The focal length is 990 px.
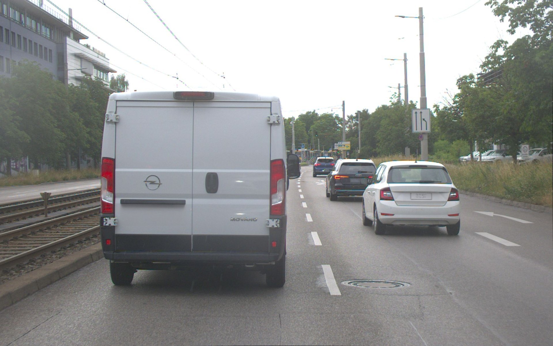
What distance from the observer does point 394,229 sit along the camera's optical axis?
60.1 feet

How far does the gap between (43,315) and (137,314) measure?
0.90 metres

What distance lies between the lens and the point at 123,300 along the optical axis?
34.6 ft

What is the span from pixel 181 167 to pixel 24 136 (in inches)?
2712

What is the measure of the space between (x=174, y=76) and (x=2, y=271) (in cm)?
414

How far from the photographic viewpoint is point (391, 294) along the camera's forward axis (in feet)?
36.7

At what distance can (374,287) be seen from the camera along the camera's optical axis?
1201 cm

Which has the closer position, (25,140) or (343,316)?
(343,316)

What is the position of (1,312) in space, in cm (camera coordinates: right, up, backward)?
(-255, -133, -923)

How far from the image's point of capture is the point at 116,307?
997cm

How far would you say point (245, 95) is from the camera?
9969 millimetres

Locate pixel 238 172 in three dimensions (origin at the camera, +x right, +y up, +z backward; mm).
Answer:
(-359, -34, -9903)

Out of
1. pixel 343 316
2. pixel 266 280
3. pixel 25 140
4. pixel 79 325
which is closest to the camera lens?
pixel 79 325

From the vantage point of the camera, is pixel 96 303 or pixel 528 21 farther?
pixel 528 21

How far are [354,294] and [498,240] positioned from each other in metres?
7.74

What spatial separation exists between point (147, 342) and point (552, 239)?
476 inches

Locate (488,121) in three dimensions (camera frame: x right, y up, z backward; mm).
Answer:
(8224, 1811, -37884)

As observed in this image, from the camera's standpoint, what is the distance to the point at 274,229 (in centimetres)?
990

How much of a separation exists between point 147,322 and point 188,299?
116 cm

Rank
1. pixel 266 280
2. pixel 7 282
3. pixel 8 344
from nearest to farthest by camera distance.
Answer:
1. pixel 8 344
2. pixel 266 280
3. pixel 7 282

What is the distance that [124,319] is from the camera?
939cm

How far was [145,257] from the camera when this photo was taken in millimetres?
9846

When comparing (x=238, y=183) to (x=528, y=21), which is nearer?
(x=238, y=183)
